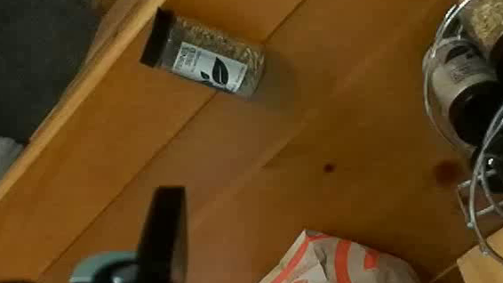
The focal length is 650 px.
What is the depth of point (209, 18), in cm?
50.9
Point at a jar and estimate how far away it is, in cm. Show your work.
Location: (191, 50)
Opposite edges: (150, 35), (261, 74)
Size in the image = √((261 − 150)² + (74 − 35)²) = 118 px
Physical size ≈ 8.7 cm
Depth = focal length × physical size / size in the image = 650 × 8.7 / 118 = 47.9 cm
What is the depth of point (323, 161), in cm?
58.7
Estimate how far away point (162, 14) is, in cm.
47.9
